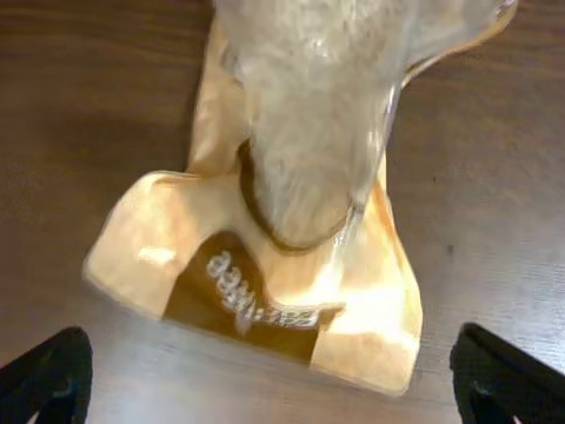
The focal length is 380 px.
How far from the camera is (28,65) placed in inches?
7.10

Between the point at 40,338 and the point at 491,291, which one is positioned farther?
the point at 40,338

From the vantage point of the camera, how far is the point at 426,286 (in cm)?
18.4

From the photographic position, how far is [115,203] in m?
0.195

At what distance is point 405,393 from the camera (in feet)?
0.667

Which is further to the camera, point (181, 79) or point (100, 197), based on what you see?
point (100, 197)

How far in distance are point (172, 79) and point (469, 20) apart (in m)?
0.125

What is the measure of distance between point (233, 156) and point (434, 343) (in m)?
0.137

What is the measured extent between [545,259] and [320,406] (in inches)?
5.49

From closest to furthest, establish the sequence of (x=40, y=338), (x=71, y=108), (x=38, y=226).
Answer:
(x=71, y=108), (x=38, y=226), (x=40, y=338)

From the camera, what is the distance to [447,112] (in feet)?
0.521

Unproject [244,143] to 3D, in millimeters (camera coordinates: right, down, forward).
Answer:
(-16, -30, 166)

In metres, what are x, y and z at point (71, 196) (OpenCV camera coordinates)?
(-0.108, -0.008, 0.198)

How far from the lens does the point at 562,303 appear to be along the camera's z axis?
0.176 m

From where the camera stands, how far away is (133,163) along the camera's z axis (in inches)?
7.36

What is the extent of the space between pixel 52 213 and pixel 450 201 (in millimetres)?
199

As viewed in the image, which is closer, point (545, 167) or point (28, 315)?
point (545, 167)

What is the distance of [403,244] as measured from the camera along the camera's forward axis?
0.178m

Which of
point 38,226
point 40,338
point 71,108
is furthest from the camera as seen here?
point 40,338

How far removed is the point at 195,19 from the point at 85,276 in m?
0.145

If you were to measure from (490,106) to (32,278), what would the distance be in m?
0.249

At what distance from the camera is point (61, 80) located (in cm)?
18.0

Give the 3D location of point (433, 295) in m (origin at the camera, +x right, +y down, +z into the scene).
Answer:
(0.074, 0.040, 0.184)
